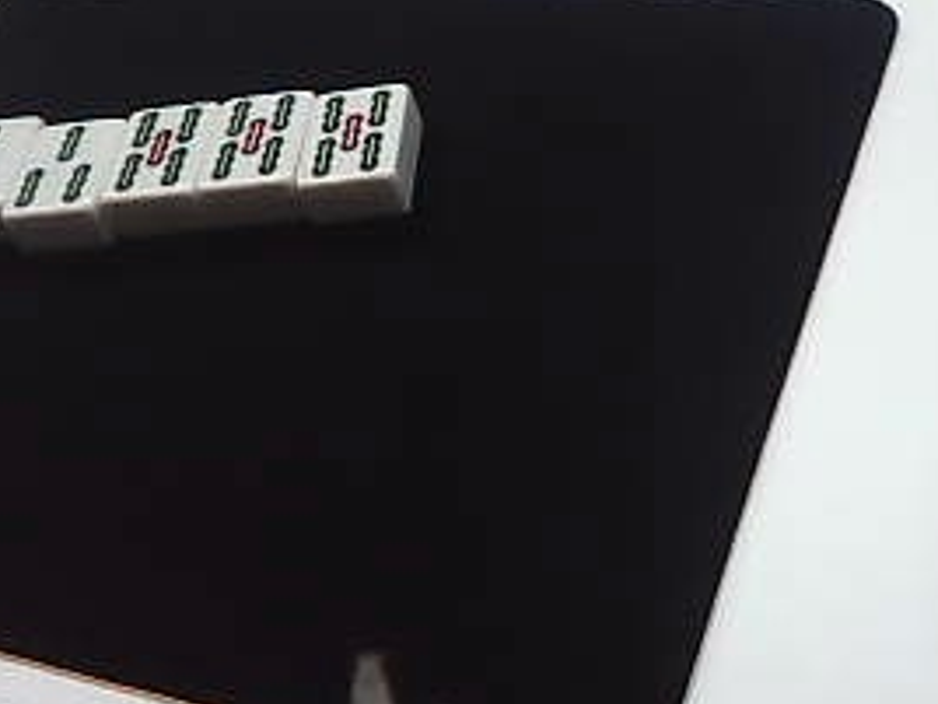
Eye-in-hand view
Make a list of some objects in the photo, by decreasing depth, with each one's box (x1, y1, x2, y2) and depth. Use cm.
- white mahjong tile: [0, 116, 126, 252], 51.2 cm
- white mahjong tile: [196, 91, 315, 228], 50.8 cm
- white mahjong tile: [102, 102, 217, 238], 50.7 cm
- white mahjong tile: [298, 84, 424, 221], 49.7 cm

